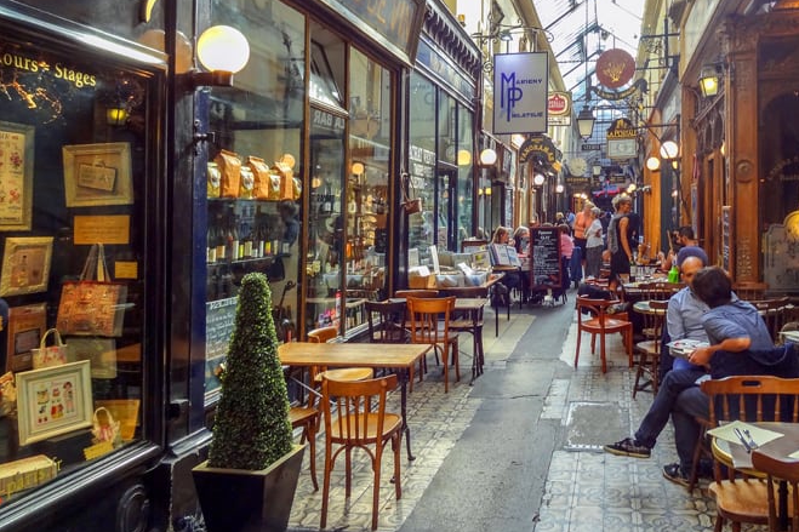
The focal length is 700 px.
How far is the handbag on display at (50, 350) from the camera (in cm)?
395.1
